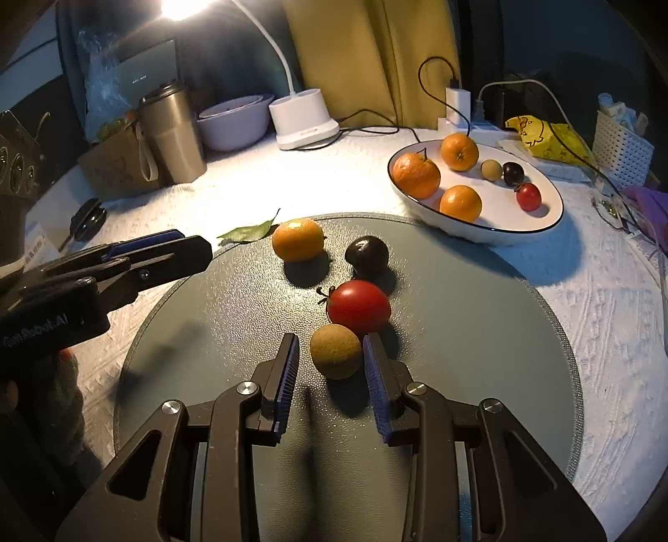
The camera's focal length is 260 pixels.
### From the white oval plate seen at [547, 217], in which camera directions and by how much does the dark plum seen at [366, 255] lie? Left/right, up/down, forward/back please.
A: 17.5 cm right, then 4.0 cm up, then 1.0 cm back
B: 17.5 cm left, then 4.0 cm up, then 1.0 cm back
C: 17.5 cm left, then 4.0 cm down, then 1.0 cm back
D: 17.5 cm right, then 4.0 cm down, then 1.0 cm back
C: 17.5 cm left, then 4.0 cm down, then 1.0 cm back

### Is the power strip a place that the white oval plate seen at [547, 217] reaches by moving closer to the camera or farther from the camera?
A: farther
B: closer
A: farther

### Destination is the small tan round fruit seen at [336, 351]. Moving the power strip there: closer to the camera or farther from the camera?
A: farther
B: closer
B: closer

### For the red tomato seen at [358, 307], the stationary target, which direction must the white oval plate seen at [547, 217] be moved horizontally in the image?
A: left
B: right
A: left

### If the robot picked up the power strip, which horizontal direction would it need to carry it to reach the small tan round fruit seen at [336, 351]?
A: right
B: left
B: left

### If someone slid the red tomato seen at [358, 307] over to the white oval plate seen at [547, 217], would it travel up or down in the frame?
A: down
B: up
B: up

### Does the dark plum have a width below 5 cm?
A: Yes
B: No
A: Yes

